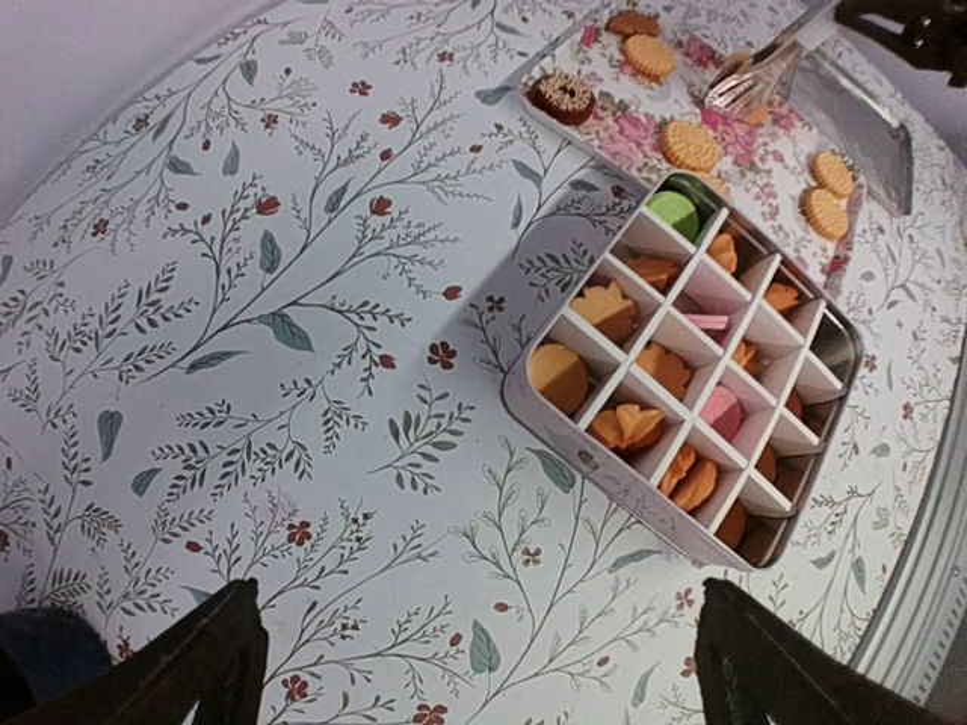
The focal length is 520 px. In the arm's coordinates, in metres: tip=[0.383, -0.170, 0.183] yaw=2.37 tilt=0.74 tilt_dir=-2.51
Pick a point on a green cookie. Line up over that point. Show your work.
Green cookie: at (673, 207)
Spot straight below the gripper: (432, 543)
Offset right in the picture ≈ 0.147 m
Offset up in the picture ≈ 0.200 m
Picture right, in the arm's axes = (cos(yaw), sin(yaw)) = (cos(2.37), sin(2.37)) = (-0.717, 0.697)
Picture up, in the arm's axes = (-sin(yaw), cos(yaw)) = (-0.697, -0.717)
Move = offset right * picture right + offset up * picture up = 0.147 * (-0.717, 0.697) + 0.200 * (-0.697, -0.717) = (-0.245, -0.041) m
Target = tip + move = (0.383, -0.170) + (-0.245, -0.041) = (0.138, -0.211) m
Length of the move = sqrt((-0.245)^2 + (-0.041)^2) = 0.248 m
Lined up already (within 0.02 m)? 0.248 >= 0.02, so no
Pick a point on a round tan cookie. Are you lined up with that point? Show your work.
Round tan cookie: at (689, 147)
Spot straight below the gripper: (432, 543)
Offset right in the picture ≈ 0.185 m
Offset up in the picture ≈ 0.272 m
Picture right, in the arm's axes = (cos(yaw), sin(yaw)) = (cos(2.37), sin(2.37)) = (-0.717, 0.697)
Picture up, in the arm's axes = (-sin(yaw), cos(yaw)) = (-0.697, -0.717)
Move = offset right * picture right + offset up * picture up = 0.185 * (-0.717, 0.697) + 0.272 * (-0.697, -0.717) = (-0.322, -0.066) m
Target = tip + move = (0.383, -0.170) + (-0.322, -0.066) = (0.061, -0.236) m
Length of the move = sqrt((-0.322)^2 + (-0.066)^2) = 0.329 m
Lined up (within 0.02 m)? 0.329 >= 0.02, so no
